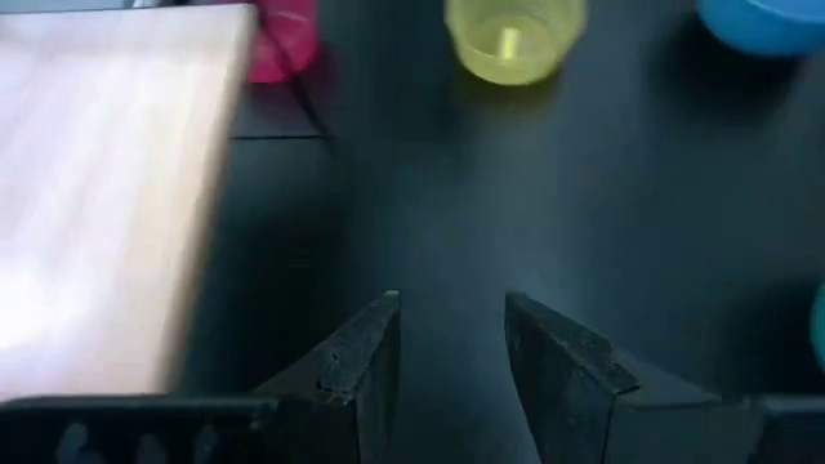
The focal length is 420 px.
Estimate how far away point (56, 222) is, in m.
0.228
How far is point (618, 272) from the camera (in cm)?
32.8
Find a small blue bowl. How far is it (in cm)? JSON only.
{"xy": [768, 27], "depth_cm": 33.9}
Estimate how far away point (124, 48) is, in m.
0.268
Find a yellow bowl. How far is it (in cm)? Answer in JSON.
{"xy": [513, 34], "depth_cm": 41.8}
